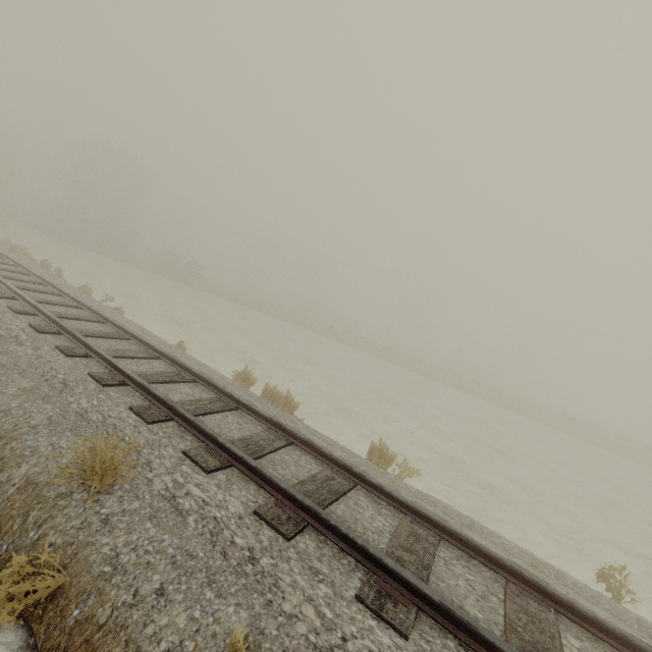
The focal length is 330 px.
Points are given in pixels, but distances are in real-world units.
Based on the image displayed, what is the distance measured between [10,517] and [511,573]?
5.88 metres

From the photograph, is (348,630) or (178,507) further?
(178,507)

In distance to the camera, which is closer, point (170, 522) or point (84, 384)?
point (170, 522)

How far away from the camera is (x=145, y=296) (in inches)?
932

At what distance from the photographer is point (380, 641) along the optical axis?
9.46ft

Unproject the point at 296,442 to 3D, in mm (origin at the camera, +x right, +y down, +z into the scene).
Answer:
(-533, 2140, 5980)

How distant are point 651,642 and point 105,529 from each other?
6688mm

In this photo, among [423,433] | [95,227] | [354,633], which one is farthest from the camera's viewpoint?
[95,227]

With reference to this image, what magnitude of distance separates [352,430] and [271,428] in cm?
620

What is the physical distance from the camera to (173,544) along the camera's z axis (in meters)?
3.28

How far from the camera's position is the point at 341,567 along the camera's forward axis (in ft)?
11.6

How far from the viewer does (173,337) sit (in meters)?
15.9

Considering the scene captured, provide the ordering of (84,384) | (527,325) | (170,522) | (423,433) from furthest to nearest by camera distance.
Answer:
(527,325) → (423,433) → (84,384) → (170,522)

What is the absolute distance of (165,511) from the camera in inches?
144

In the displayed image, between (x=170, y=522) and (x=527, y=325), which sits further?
(x=527, y=325)

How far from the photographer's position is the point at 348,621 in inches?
117

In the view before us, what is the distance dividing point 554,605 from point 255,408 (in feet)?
17.2

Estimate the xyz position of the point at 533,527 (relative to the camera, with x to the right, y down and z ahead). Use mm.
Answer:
(5828, 5656, 9164)

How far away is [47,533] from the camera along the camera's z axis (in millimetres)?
3150

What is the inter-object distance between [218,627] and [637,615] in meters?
6.26

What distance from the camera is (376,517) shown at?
4.69 metres

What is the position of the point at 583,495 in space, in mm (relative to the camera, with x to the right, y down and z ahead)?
(10560, 6963, 13383)
